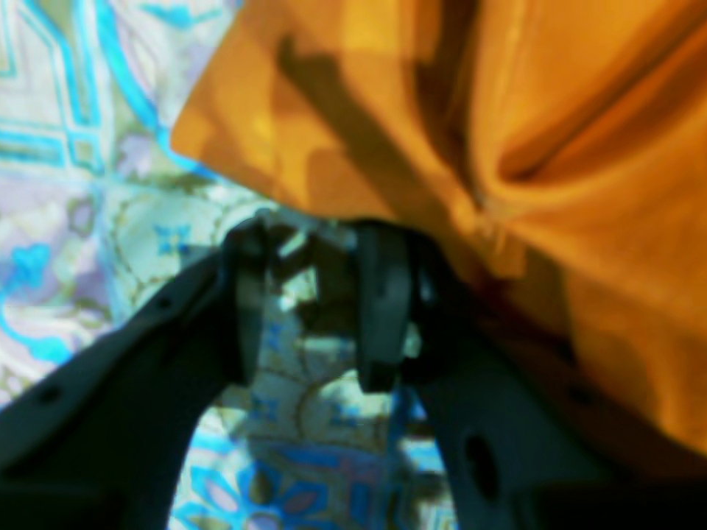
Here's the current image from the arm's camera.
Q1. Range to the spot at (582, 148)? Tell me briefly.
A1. Somewhere near 0.099 meters.

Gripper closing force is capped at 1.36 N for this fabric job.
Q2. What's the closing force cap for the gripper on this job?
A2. The closing force is capped at 1.36 N.

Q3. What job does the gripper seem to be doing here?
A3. It looks like it's handling a piece of cloth, maybe to pick it up or fold it.

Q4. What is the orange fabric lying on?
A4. The orange fabric is lying on top of a patterned surface.

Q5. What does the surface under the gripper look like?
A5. It's a pale surface with a busy floral and geometric pattern, mostly in blue.

